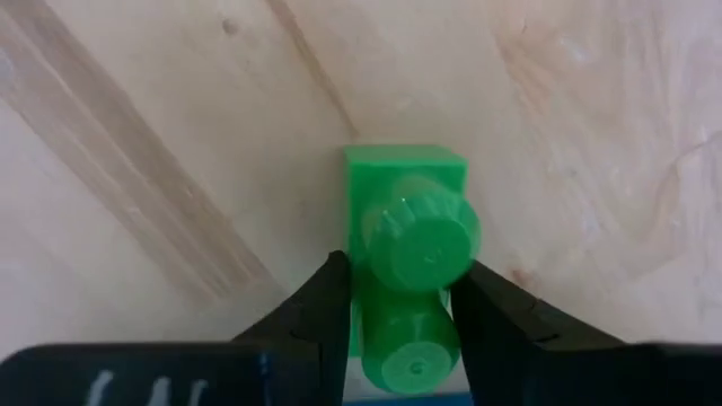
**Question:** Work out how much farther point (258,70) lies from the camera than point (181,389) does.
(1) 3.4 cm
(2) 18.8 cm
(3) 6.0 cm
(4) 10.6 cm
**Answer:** 3

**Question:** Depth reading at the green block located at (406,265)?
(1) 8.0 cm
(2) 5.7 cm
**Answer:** 1

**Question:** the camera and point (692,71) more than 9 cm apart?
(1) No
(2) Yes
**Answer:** 2

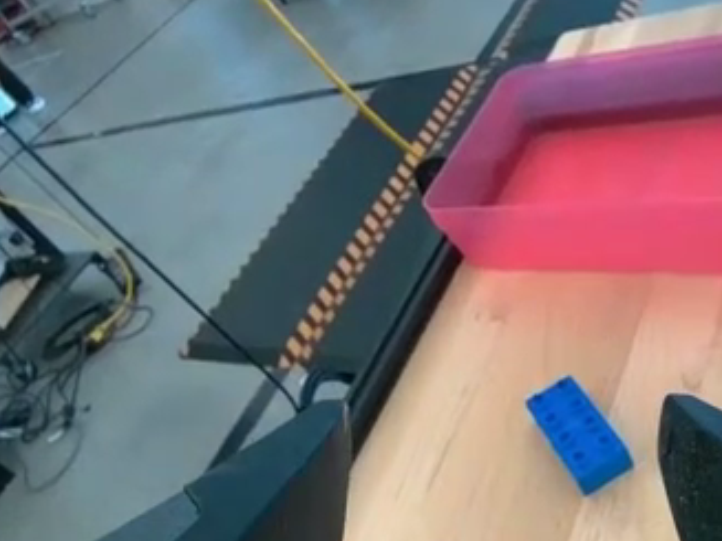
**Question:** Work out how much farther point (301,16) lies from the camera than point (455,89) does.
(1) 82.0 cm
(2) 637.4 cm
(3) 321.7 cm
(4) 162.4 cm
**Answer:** 4

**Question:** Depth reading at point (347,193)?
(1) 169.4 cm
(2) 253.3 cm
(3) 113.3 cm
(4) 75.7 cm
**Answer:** 2

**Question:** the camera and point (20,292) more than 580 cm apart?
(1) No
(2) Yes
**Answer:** 1

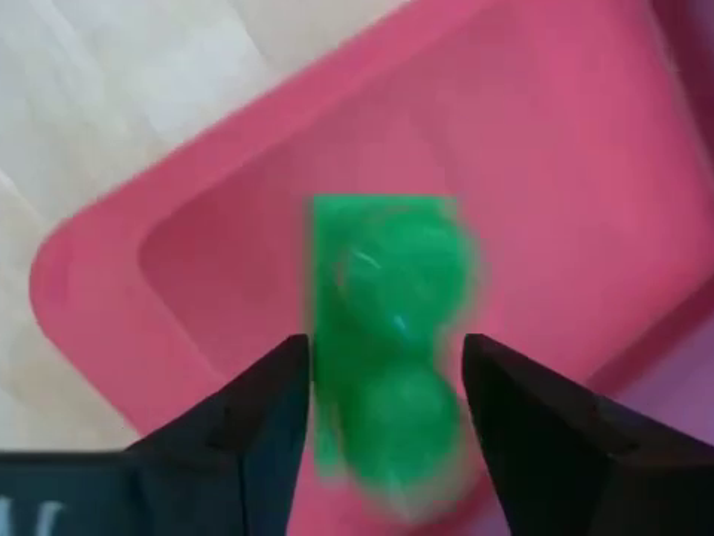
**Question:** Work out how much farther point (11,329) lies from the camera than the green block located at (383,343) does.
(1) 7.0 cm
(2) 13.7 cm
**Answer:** 1

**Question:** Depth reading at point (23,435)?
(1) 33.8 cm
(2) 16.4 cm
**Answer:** 2

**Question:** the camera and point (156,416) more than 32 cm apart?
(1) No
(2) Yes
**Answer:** 1

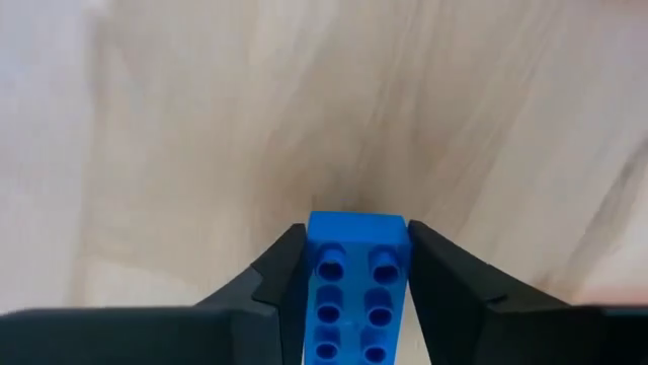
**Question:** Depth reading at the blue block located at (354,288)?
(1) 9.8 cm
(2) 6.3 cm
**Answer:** 1

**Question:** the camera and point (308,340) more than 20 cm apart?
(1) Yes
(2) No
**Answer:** 2

